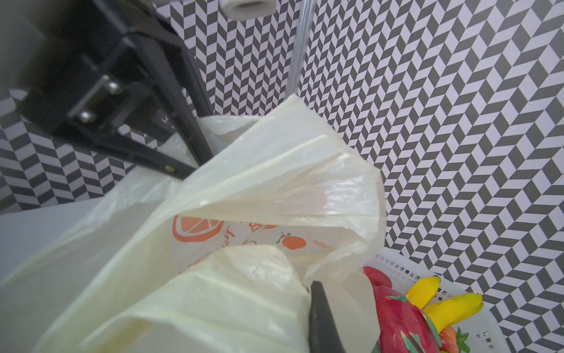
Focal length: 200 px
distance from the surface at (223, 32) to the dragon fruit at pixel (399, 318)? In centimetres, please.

68.1 cm

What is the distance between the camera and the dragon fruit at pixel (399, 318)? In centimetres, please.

25.7 cm

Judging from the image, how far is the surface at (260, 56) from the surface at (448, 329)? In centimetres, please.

76.2 cm

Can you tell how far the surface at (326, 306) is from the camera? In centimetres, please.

7.2 cm

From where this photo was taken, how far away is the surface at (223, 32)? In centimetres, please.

51.7 cm

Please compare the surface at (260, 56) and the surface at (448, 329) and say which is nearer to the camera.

the surface at (448, 329)

